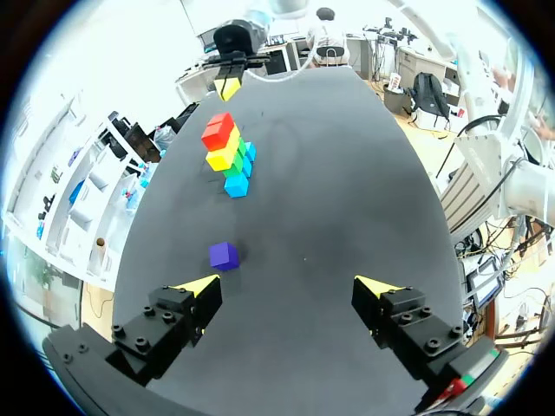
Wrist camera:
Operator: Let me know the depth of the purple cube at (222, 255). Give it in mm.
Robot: 230
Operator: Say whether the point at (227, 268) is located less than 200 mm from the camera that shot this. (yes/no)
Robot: no
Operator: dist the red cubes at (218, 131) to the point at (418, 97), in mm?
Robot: 1894
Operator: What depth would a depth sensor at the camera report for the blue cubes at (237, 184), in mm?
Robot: 292
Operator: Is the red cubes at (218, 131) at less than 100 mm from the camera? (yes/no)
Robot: no
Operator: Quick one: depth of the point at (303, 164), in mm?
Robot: 323
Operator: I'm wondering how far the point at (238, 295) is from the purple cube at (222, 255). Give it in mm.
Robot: 61
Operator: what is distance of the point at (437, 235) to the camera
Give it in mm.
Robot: 203
